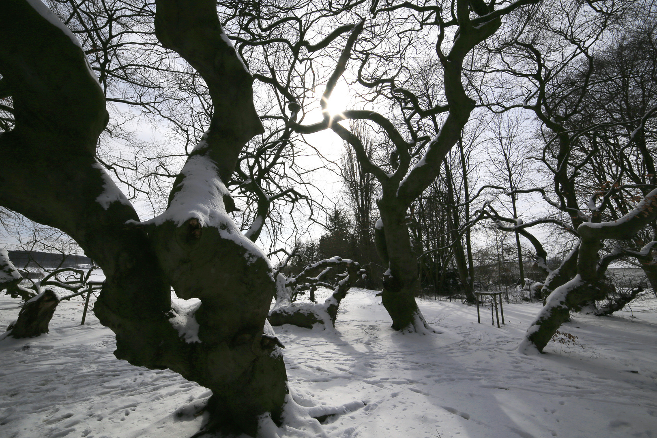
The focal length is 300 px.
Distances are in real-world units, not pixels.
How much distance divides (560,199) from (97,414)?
10.9m

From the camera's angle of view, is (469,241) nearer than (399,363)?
No

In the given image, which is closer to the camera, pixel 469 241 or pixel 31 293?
pixel 31 293

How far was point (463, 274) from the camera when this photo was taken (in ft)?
43.2

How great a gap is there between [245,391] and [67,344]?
584 centimetres

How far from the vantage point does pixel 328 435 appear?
2506mm

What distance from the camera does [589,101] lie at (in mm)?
9156

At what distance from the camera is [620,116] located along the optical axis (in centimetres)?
912

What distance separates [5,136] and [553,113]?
11.6 m

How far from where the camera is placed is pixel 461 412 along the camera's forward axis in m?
2.92

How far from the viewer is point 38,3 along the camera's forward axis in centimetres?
185

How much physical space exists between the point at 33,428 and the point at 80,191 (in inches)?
96.7

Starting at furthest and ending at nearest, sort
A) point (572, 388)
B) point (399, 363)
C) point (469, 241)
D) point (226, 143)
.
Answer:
1. point (469, 241)
2. point (399, 363)
3. point (572, 388)
4. point (226, 143)

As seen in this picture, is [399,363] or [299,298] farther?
[299,298]

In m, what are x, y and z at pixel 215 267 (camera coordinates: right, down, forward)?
(-0.79, 0.34, 2.08)

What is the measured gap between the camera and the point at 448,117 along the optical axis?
5.94 metres

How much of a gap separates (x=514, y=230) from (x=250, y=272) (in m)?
6.86

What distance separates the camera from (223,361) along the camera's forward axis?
2.32 metres

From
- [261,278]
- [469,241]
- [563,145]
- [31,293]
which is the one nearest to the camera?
[261,278]

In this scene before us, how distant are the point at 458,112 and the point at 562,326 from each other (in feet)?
20.7

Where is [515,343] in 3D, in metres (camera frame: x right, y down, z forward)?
(3.45, 2.30, 5.48)

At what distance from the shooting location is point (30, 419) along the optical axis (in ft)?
9.55

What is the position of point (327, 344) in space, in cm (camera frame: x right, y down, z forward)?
(-1, 251, 593)
